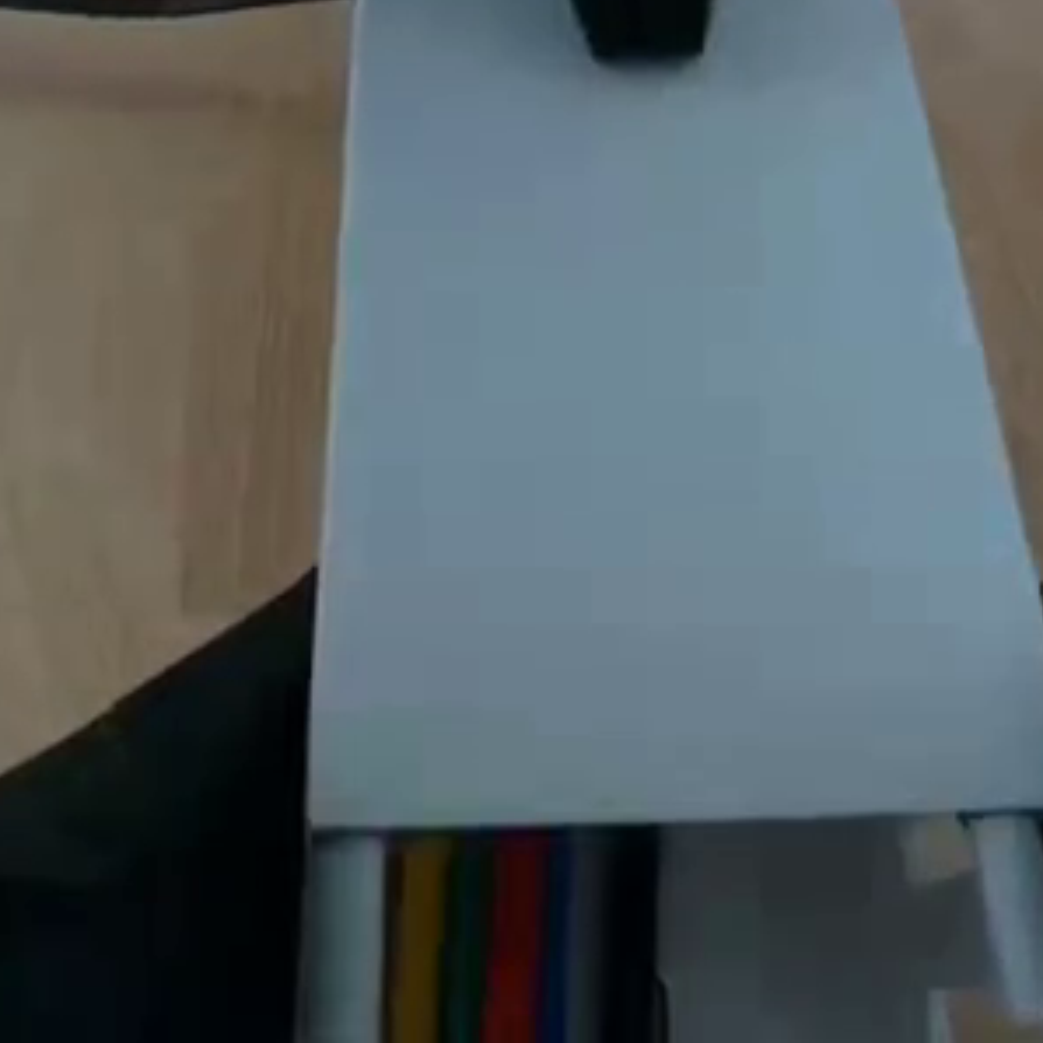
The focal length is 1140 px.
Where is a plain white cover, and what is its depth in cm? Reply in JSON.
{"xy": [680, 607], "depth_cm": 8.0}
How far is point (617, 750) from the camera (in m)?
0.075
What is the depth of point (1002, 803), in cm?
7.5
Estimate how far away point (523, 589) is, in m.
0.080
